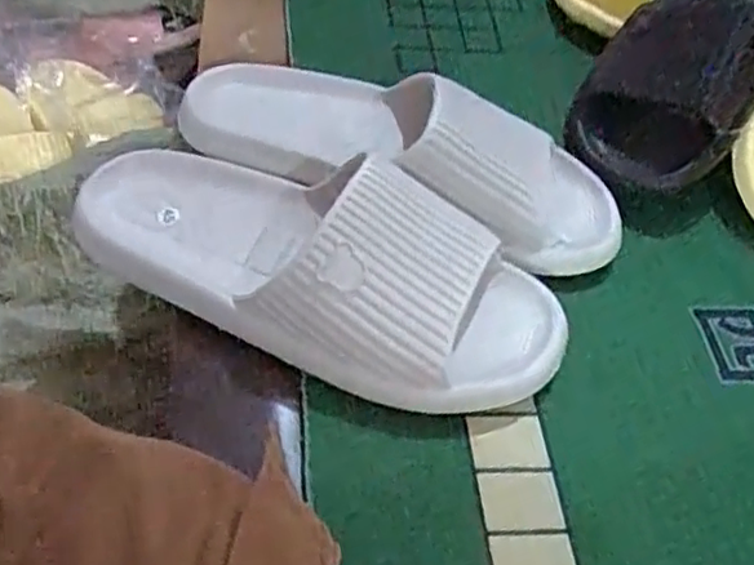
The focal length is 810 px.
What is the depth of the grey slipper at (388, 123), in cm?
50.9
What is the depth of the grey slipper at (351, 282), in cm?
44.5
